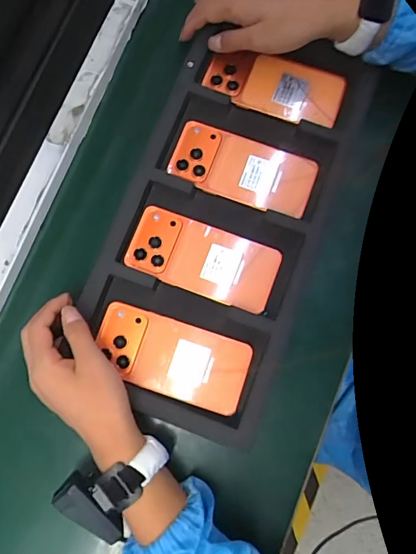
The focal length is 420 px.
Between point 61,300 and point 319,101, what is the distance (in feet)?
1.23

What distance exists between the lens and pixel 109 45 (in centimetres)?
51.7

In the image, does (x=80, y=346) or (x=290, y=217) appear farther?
(x=290, y=217)

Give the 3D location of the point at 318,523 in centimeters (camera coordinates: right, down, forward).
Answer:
(28.8, 64.3, 110.1)

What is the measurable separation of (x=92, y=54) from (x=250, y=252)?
0.31 m

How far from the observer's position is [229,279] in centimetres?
46.6

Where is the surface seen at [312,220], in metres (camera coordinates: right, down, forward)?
(0.116, -0.062, 0.469)

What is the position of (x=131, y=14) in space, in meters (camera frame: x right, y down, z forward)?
(-0.096, -0.330, 0.531)

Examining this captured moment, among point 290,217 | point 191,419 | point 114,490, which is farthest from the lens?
point 290,217

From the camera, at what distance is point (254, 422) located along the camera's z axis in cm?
42.8

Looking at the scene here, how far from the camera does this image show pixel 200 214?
479mm

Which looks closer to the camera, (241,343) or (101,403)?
(101,403)

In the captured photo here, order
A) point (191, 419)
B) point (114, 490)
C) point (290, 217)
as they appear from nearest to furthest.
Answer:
point (114, 490)
point (191, 419)
point (290, 217)

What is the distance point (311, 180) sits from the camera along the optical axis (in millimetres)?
477

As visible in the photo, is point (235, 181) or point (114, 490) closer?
point (114, 490)

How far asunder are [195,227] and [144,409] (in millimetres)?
202

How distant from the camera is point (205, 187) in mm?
482

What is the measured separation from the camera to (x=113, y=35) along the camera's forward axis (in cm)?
52.0

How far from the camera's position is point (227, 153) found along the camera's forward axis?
0.49 m

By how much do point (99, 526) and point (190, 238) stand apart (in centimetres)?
29.6

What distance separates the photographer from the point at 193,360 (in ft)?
1.47

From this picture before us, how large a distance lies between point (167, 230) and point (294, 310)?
0.541 feet

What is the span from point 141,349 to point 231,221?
172mm
